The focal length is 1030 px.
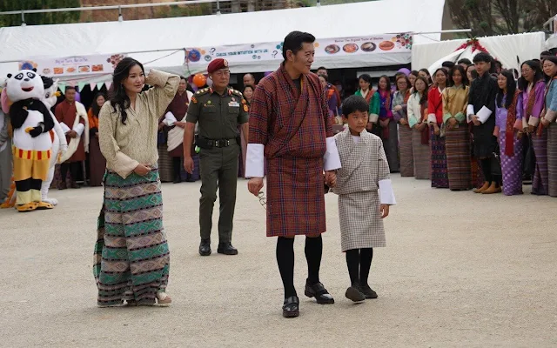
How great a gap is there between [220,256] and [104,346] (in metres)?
3.76

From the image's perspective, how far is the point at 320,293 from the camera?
707 cm

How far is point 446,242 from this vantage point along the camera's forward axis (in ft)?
32.2

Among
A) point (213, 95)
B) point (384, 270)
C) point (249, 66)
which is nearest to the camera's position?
point (384, 270)

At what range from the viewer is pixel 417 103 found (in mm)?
17328

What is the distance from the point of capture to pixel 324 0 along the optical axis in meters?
67.8

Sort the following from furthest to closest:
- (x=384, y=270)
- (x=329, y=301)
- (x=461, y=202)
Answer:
1. (x=461, y=202)
2. (x=384, y=270)
3. (x=329, y=301)

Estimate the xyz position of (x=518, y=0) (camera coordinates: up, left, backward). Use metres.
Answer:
(7.28, -10.05, -43.22)

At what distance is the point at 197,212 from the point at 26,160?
3299 mm

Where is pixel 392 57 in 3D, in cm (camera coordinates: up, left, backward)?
(231, -227, -2048)

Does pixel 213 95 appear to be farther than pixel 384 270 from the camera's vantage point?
Yes

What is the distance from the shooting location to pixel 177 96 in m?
19.4

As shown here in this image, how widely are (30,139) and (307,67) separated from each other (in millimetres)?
9633

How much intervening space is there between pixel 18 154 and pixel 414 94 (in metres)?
6.59

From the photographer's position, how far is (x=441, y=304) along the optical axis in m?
6.78

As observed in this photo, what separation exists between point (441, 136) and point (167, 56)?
8449 mm

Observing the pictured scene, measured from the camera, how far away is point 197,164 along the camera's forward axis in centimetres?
2014

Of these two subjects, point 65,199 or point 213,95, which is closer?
point 213,95

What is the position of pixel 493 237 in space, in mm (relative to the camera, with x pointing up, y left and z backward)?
(-613, -2091, -10008)

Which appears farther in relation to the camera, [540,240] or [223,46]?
[223,46]

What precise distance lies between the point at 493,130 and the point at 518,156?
58cm

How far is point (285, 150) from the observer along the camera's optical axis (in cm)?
675

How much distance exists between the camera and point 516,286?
23.9ft
